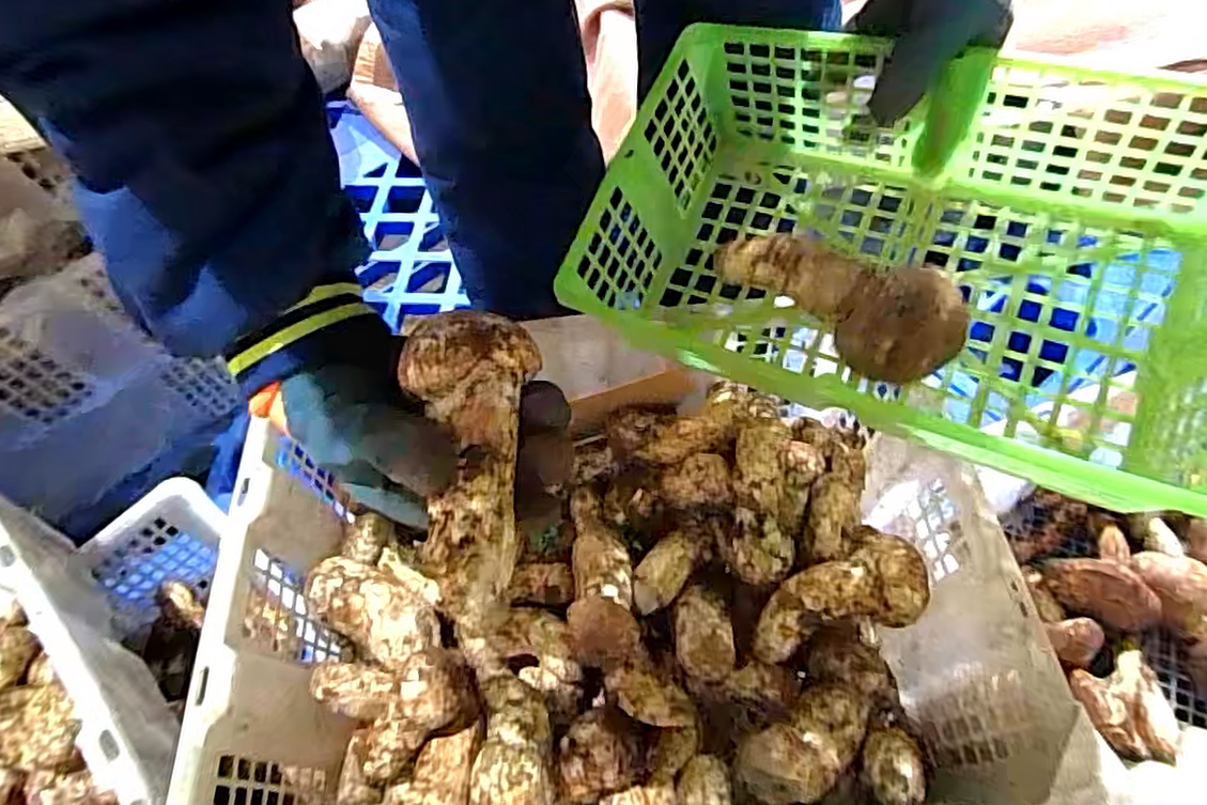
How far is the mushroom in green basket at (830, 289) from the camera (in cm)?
42.0
